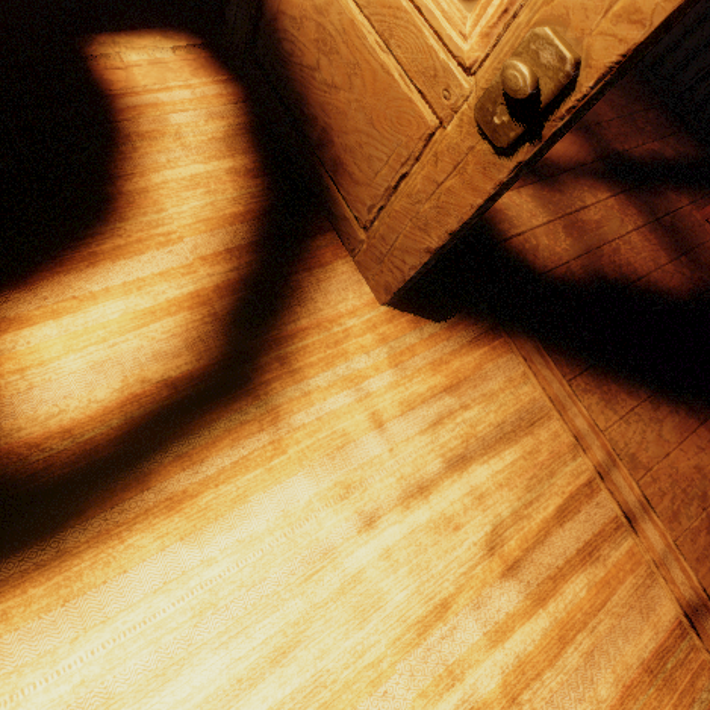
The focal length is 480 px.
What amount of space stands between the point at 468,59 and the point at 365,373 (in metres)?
1.12

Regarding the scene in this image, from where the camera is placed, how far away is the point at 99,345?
1.59 m

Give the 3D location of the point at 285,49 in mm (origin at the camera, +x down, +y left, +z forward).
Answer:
(-1272, 289, 1871)

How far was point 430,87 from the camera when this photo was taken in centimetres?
139

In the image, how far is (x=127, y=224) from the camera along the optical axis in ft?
5.82

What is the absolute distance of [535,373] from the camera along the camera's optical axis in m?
2.24

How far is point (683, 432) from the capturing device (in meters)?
2.50

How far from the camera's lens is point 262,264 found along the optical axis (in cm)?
193

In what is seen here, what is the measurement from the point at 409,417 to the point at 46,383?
129cm

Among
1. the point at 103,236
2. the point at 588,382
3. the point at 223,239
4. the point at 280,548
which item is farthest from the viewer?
the point at 588,382

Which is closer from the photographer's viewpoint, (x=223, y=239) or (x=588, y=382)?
(x=223, y=239)

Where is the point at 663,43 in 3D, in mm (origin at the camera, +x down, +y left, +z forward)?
(-2273, -2225, 3523)

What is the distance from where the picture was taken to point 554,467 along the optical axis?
2.11m

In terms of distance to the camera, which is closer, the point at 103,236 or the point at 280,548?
the point at 280,548

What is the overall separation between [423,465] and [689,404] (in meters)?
1.55

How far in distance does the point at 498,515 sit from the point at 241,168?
1759 millimetres

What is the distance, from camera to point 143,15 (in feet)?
7.10

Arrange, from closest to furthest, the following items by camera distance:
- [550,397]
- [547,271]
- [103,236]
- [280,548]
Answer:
[280,548] < [103,236] < [550,397] < [547,271]

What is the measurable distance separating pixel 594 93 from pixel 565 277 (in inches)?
63.4

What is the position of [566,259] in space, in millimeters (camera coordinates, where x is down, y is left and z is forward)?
(-519, -1108, 2642)

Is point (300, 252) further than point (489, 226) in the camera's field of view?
No

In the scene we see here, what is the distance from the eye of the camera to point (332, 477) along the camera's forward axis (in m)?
1.74

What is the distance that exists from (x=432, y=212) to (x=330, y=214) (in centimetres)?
63
